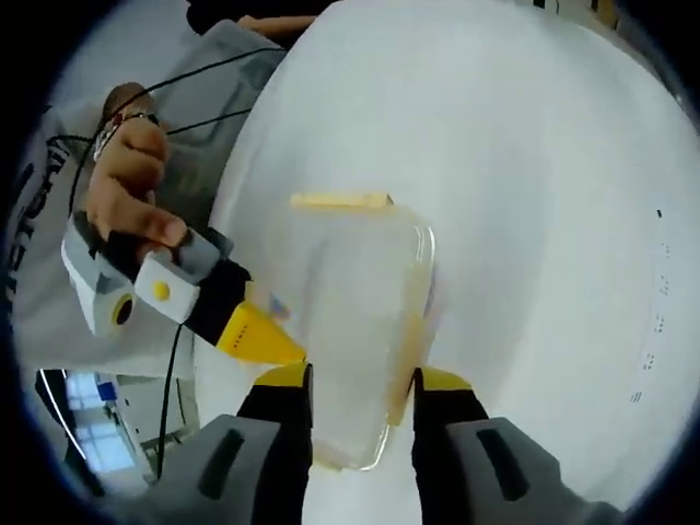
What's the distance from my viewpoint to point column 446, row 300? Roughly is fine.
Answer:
0.17 m.
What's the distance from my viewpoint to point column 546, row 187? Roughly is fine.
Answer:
0.14 m.
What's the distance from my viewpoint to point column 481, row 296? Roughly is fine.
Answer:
0.16 m.
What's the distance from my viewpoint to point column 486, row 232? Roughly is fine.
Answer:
0.16 m.
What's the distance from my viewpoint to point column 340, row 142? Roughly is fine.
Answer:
0.21 m.
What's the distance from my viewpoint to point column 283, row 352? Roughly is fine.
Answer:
0.11 m.
